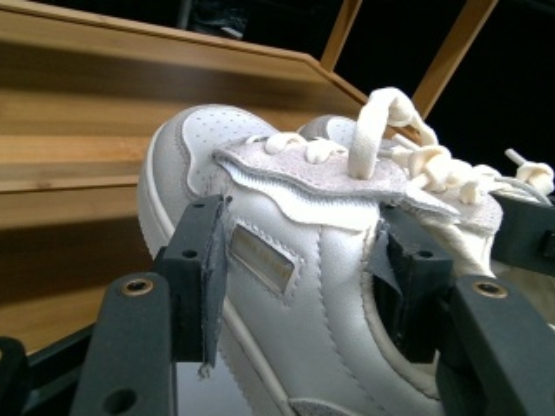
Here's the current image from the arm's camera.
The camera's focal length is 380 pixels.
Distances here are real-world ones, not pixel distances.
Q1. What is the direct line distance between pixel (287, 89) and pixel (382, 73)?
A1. 1043 mm.

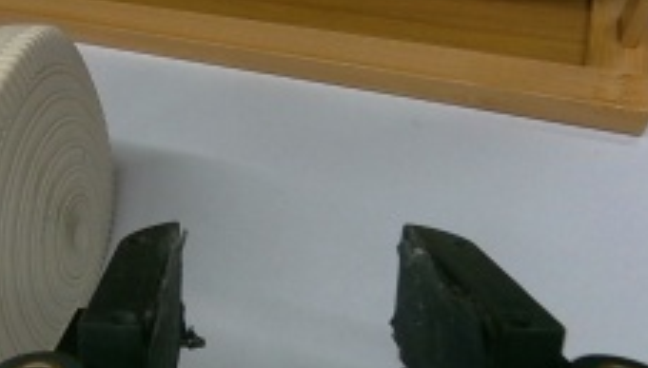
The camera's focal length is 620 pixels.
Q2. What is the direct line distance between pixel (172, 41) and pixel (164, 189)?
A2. 75 mm.

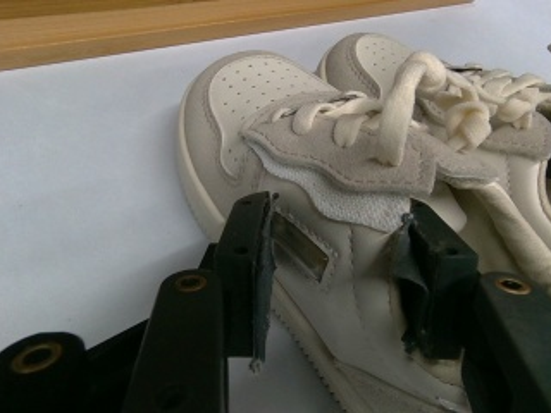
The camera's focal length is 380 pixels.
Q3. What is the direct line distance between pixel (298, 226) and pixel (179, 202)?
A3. 74 mm.

